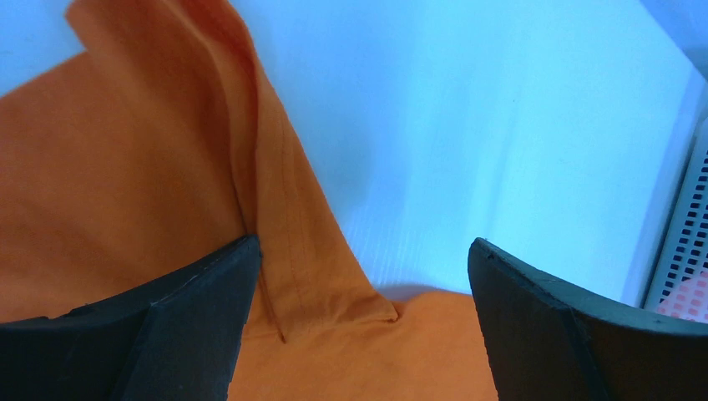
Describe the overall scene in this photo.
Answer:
An orange-brown piece of cloth lies folded and creased on a smooth, pale blue-white surface. Two dark gripper fingers reach in from the bottom of the view, and part of a light-coloured object with rows of small holes shows at the right edge.
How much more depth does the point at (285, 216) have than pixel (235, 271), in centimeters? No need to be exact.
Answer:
3 cm
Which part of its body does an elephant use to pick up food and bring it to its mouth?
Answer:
An elephant uses its trunk.
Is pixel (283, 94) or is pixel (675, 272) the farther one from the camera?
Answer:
Pixel (675, 272)
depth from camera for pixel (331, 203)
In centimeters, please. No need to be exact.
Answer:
17 cm
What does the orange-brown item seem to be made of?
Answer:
It seems to be made of soft fabric.
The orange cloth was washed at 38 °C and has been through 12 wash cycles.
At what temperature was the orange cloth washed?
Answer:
38 °C
